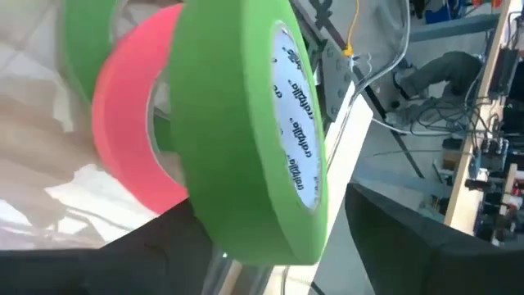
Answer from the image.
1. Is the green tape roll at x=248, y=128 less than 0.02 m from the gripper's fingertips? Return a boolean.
False
